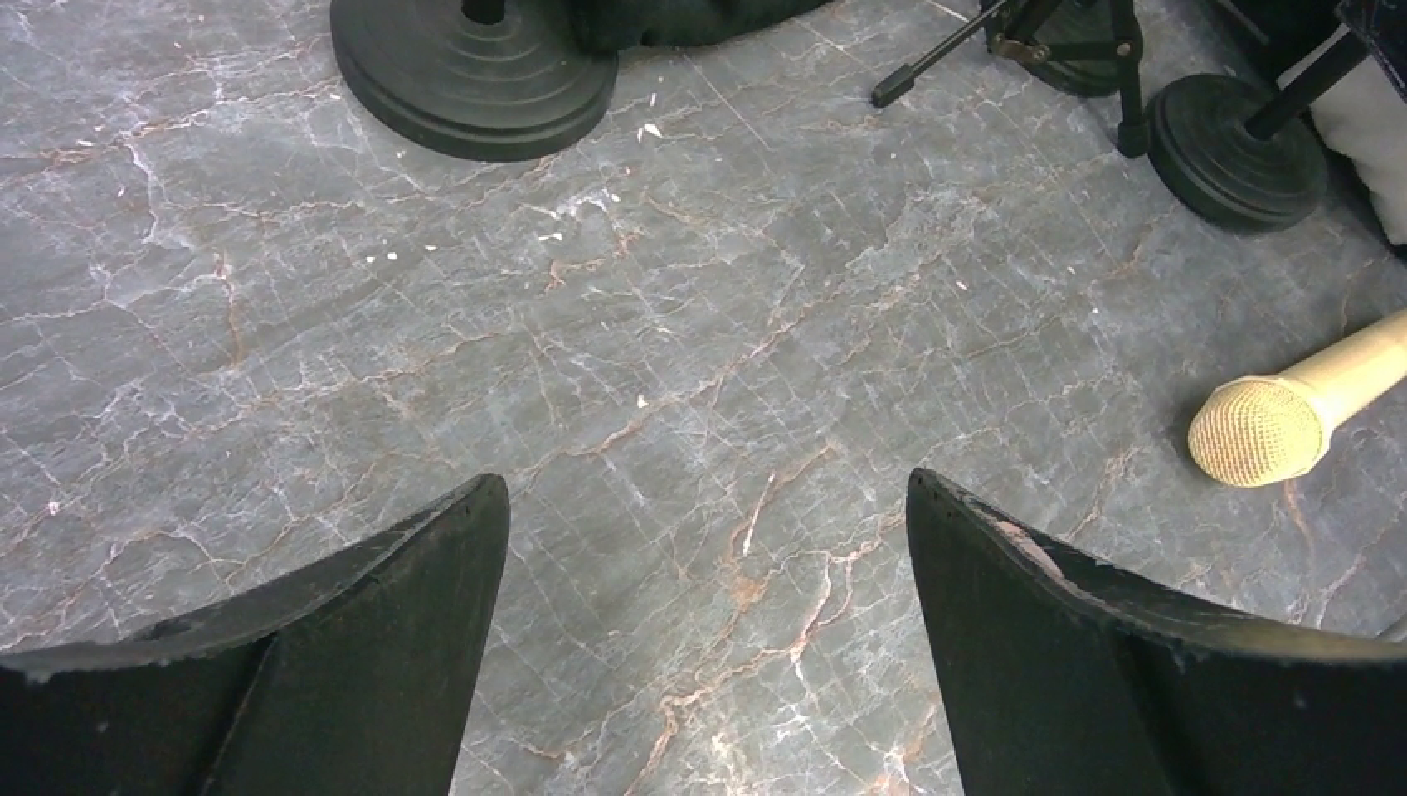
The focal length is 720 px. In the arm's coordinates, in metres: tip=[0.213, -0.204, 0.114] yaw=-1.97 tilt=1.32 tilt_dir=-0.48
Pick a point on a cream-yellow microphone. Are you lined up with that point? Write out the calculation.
Cream-yellow microphone: pixel (1268, 422)
Where the gripper would land, going straight down: (614, 577)
Gap right in the image ~ 0.273 m
Gap up in the image ~ 0.072 m
Image right, in the arm's axes = (cos(yaw), sin(yaw)) = (cos(-1.97), sin(-1.97)) = (-0.389, -0.921)
Image up, in the arm's axes = (-sin(yaw), cos(yaw)) = (0.921, -0.389)
Move = gap right * image right + gap up * image up = 0.273 * (-0.389, -0.921) + 0.072 * (0.921, -0.389) = (-0.040, -0.279) m
Target = tip + move = (0.213, -0.204) + (-0.040, -0.279) = (0.173, -0.483) m
Distance to move = sqrt((-0.040)**2 + (-0.279)**2) = 0.282 m
Lined up (within 0.02 m)? 0.282 >= 0.02, so no
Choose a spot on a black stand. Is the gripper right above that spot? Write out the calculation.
Black stand: pixel (472, 73)
Where the gripper would land, going straight down: (614, 577)
Gap right in the image ~ -0.070 m
Gap up in the image ~ 0.181 m
Image right, in the arm's axes = (cos(yaw), sin(yaw)) = (cos(-1.97), sin(-1.97)) = (-0.389, -0.921)
Image up, in the arm's axes = (-sin(yaw), cos(yaw)) = (0.921, -0.389)
Move = gap right * image right + gap up * image up = -0.070 * (-0.389, -0.921) + 0.181 * (0.921, -0.389) = (0.194, -0.006) m
Target = tip + move = (0.213, -0.204) + (0.194, -0.006) = (0.407, -0.210) m
Distance to move = sqrt(0.194**2 + (-0.006)**2) = 0.194 m
Lined up (within 0.02 m)? 0.194 >= 0.02, so no
